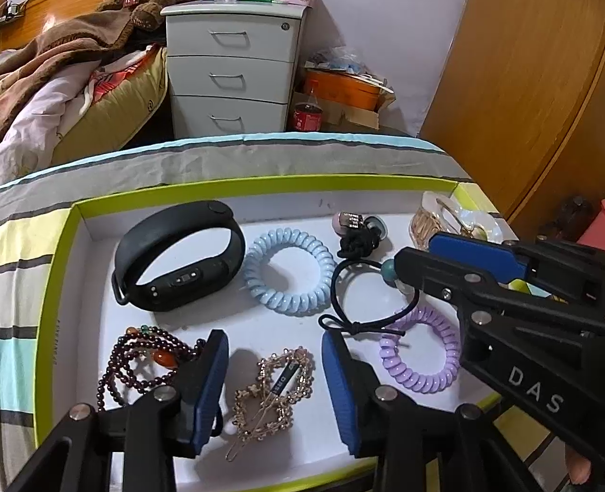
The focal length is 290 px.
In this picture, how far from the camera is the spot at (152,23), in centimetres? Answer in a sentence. I'd say 61.7cm.
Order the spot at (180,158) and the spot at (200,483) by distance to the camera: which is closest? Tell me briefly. the spot at (200,483)
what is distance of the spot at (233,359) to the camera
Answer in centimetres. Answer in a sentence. I'd estimate 12.9cm.
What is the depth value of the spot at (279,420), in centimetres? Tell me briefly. 11.4cm from the camera.
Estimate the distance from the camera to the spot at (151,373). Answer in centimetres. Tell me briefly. About 11.3cm from the camera.
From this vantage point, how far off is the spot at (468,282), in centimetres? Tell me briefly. 10.2cm from the camera.
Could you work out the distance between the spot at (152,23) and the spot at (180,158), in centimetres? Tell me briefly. Roughly 81.5cm.
